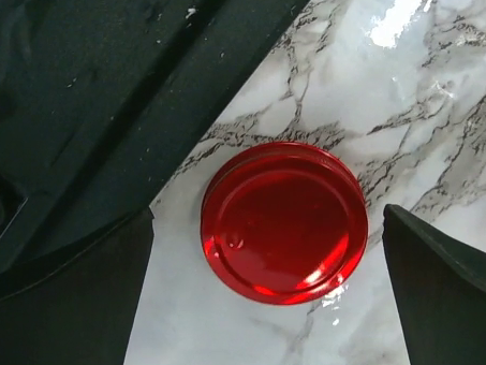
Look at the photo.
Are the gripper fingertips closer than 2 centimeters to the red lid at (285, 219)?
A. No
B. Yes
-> B
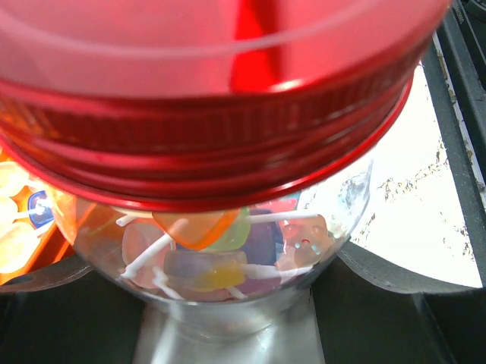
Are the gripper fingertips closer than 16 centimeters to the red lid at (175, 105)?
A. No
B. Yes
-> B
